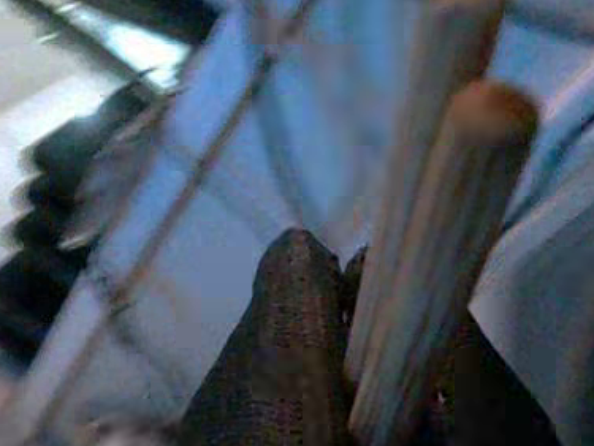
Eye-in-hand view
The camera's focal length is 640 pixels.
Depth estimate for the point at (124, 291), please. approximately 594 millimetres
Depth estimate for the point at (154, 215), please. approximately 515 millimetres
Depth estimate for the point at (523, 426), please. approximately 63 millimetres
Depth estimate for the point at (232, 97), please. approximately 422 millimetres
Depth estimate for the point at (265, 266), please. approximately 86 millimetres
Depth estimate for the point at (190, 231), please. approximately 513 millimetres
